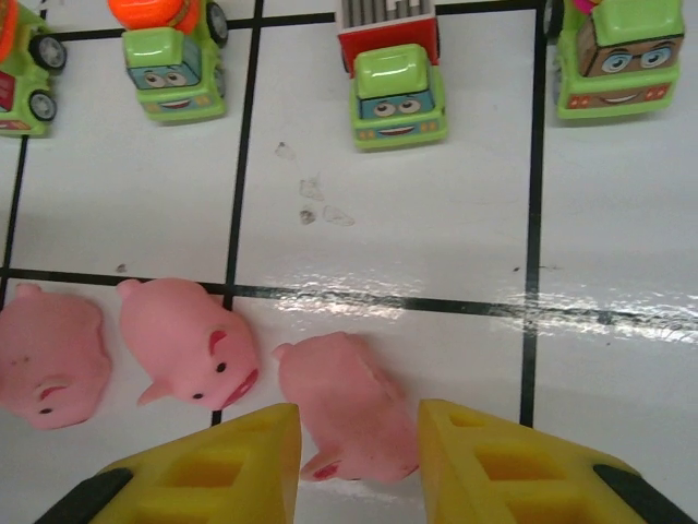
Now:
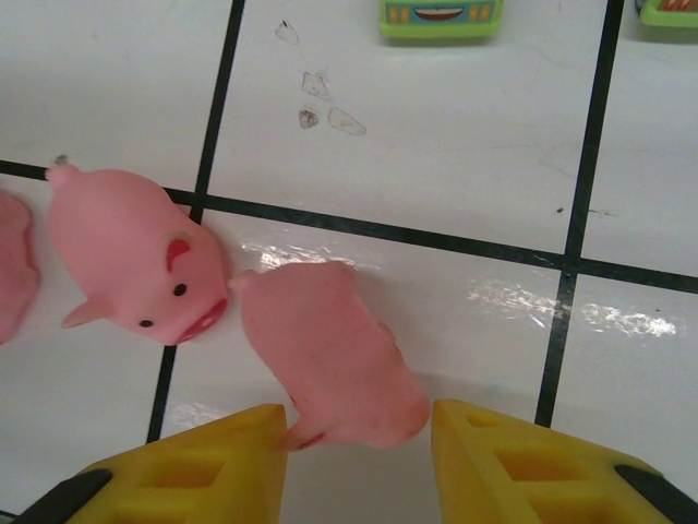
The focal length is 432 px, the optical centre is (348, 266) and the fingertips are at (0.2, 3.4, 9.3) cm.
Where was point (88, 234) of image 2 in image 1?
[151, 332]
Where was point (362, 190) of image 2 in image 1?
[356, 269]
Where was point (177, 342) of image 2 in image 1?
[222, 407]
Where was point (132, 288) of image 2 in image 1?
[186, 371]
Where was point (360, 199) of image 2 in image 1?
[355, 276]
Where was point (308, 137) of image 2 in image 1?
[308, 231]
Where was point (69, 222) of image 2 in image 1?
[135, 323]
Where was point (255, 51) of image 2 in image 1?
[261, 168]
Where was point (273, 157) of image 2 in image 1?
[283, 250]
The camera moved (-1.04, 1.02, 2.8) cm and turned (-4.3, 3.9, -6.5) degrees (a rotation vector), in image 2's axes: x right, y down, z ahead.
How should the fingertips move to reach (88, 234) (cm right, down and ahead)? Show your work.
Match in image 1: (151, 332)
Lens distortion: small
Corrected for the turn = (151, 332) rotated by (4.3, -3.9, 6.5) degrees = (111, 276)
Shift in y = 276 - 234 = 42 px
Pixels from centre = 276 - 266 = 10 px
Depth = (focal length * move down - pixels from centre * move ahead) / shift = (432 * 1.02 - 10 * 2.8) / 42 = (440.64 - 28) / 42 = 412.64 / 42 = 9.8 cm
Right of the camera = (x - centre x) * depth / focal length = (88 - 348) * 9.8 / 432 = -5.9 cm
Down from the camera = (y - centre y) * depth / focal length = (234 - 266) * 9.8 / 432 = -0.7 cm
Offset = (right, down, depth) - fingertips = (-5.9, -0.7, 9.8) - (0.2, 3.4, 9.3) = (-6.1, -4.1, 0.5) cm
If I closed now, would that point be between the fingertips? no
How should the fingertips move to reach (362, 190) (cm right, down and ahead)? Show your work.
Match in image 1: (356, 269)
Lens distortion: small
Corrected for the turn = (356, 269) rotated by (4.3, -3.9, 6.5) degrees = (328, 236)
Shift in y = 236 - 190 = 46 px
Pixels from centre = 236 - 266 = -30 px
Depth = (focal length * move down - pixels from centre * move ahead) / shift = (432 * 1.02 - (-30) * 2.8) / 46 = (440.64 - (-84)) / 46 = 524.64 / 46 = 11.4 cm
Right of the camera = (x - centre x) * depth / focal length = (362 - 348) * 11.4 / 432 = 0.4 cm
Down from the camera = (y - centre y) * depth / focal length = (190 - 266) * 11.4 / 432 = -2.0 cm
Offset = (right, down, depth) - fingertips = (0.4, -2.0, 11.4) - (0.2, 3.4, 9.3) = (0.2, -5.4, 2.1) cm
If I closed now, would that point be between the fingertips? no
